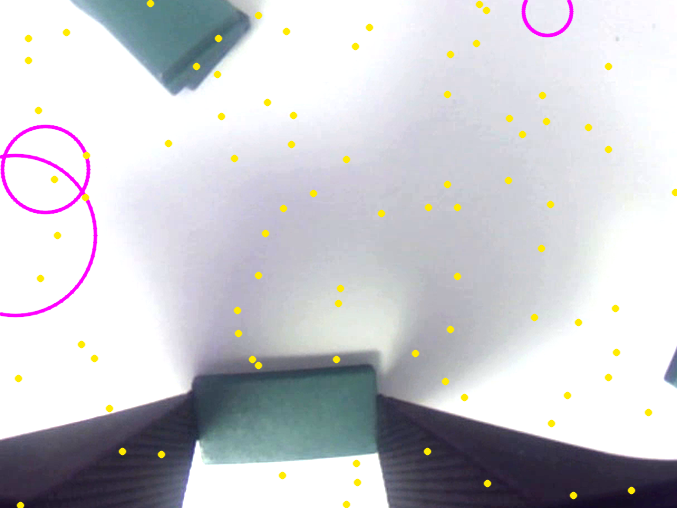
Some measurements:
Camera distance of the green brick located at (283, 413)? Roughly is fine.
14 cm

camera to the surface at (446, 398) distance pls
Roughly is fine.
12 cm

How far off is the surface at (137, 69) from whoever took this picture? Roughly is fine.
11 cm

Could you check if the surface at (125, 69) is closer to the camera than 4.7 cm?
no

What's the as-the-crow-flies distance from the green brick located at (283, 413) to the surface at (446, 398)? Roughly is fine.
4 cm

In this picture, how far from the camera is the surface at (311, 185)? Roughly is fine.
11 cm

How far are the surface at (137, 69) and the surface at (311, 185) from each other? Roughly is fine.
5 cm

